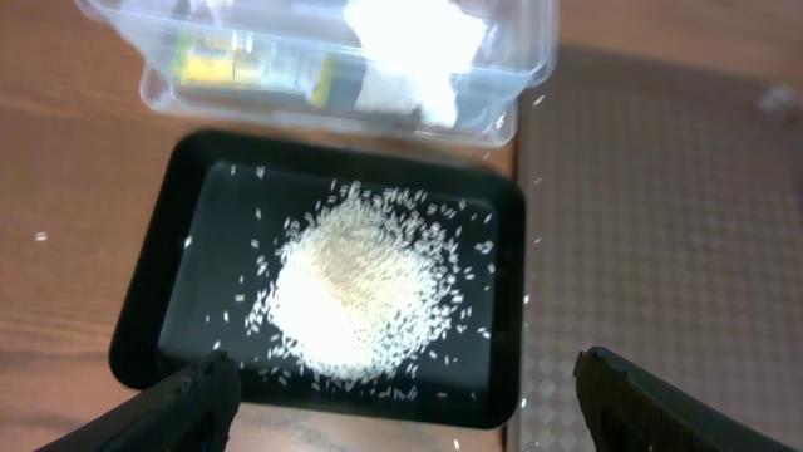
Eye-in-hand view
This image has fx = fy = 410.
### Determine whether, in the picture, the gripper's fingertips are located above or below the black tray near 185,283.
below

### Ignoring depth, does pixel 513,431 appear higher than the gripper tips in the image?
no

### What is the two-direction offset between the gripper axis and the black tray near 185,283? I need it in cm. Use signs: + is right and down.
-17, 10

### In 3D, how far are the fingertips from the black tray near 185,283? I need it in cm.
27

